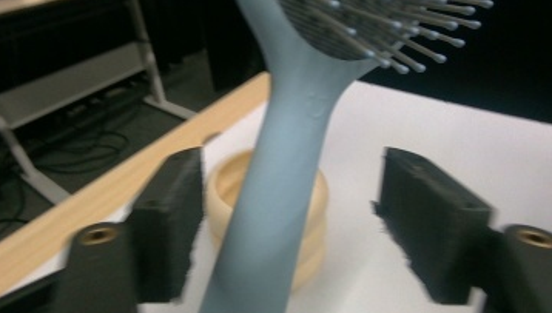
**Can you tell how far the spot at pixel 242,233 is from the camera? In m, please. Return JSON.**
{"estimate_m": 0.108}

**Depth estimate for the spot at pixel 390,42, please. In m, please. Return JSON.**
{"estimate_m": 0.114}

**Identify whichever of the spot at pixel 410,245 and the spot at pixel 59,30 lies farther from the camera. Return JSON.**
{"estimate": "spot at pixel 59,30"}

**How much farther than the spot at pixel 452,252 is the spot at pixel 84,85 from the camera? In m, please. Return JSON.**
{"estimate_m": 1.482}

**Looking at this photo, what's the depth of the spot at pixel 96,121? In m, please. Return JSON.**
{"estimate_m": 1.831}

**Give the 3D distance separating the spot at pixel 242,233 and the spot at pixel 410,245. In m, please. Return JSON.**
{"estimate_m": 0.050}

